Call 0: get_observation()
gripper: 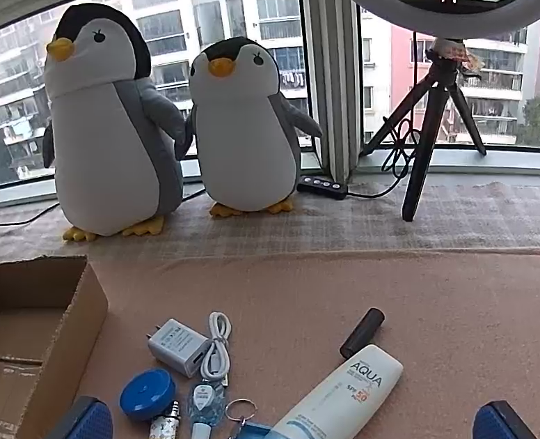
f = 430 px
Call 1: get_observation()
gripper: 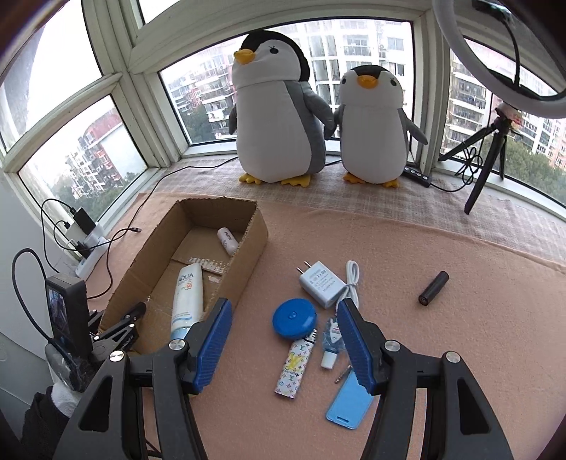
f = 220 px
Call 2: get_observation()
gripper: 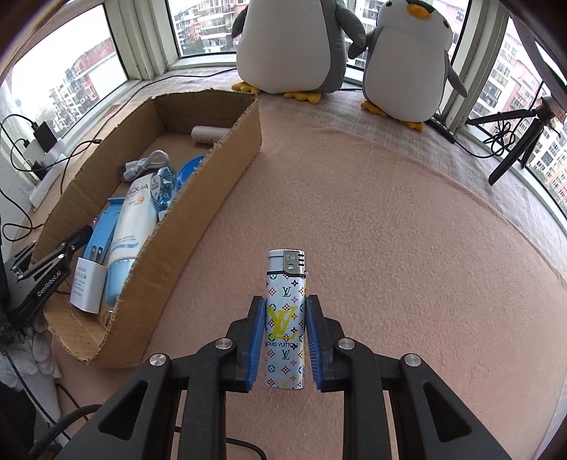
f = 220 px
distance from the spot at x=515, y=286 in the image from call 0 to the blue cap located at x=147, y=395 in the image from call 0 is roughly 36.3 cm
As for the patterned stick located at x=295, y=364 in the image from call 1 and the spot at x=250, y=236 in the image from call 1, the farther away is the spot at x=250, y=236 in the image from call 1.
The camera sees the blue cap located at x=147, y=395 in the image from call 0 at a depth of 31.0 cm.
